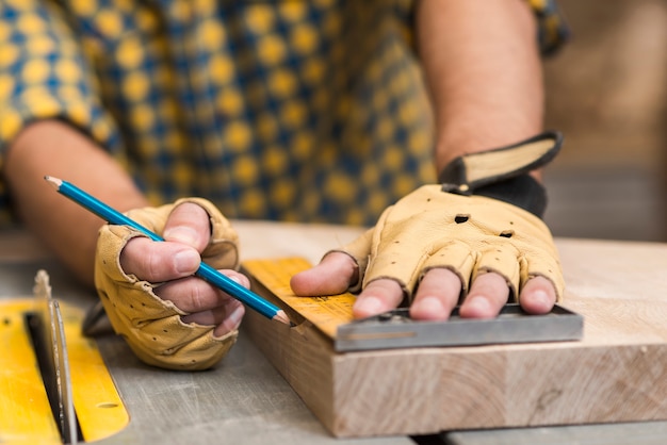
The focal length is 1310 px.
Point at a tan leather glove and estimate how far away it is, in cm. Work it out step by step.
Position in the image: (468, 224)
Edges: (359, 264), (545, 196)
Size in pixels = √((545 - 359)² + (264 - 196)²) = 198 px
Physical size ≈ 11.0 cm
Distance = focal length × physical size / size in pixels = 1310 × 11.0 / 198 = 72.8 cm
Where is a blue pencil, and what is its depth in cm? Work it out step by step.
Position in the image: (202, 267)
Edges: (47, 176), (288, 320)
Size in pixels = √((288 - 47)² + (320 - 176)²) = 281 px
Physical size ≈ 14.8 cm
Distance = focal length × physical size / size in pixels = 1310 × 14.8 / 281 = 69.0 cm
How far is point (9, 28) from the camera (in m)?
1.054
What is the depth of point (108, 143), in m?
1.028
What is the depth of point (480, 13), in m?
0.986
